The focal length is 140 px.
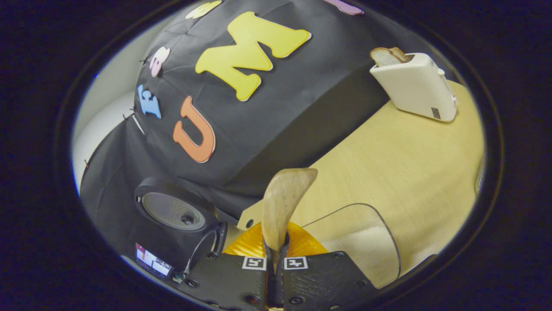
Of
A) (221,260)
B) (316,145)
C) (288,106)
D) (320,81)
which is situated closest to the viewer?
(221,260)

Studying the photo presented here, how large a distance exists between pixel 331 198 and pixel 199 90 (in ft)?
2.126

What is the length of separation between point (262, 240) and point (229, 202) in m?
0.856

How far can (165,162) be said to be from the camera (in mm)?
806

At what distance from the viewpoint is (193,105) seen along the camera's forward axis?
19.60 inches

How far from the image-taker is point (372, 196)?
239mm

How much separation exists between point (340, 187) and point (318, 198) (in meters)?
0.073

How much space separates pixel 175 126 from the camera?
60.1cm

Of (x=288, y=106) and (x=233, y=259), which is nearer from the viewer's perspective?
(x=233, y=259)

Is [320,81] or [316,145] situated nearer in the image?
[320,81]

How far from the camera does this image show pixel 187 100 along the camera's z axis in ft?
1.603

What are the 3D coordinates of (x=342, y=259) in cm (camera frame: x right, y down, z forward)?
(4.3, 6.4, 6.1)

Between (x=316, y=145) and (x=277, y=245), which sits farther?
(x=316, y=145)

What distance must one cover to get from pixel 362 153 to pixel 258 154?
0.391 meters

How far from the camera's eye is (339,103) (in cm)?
37.7

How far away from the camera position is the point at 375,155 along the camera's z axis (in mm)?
303

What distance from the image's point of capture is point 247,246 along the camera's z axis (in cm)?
8.9

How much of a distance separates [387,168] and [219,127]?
23.38 inches

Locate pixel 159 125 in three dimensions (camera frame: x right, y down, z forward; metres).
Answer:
(-0.716, -0.301, 0.635)

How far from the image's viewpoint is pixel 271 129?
1.608ft

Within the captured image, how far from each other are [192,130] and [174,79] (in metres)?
0.335

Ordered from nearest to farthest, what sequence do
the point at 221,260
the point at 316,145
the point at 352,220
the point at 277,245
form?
the point at 221,260 < the point at 277,245 < the point at 352,220 < the point at 316,145

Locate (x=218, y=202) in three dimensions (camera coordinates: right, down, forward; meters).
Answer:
(-0.379, 0.272, 0.911)
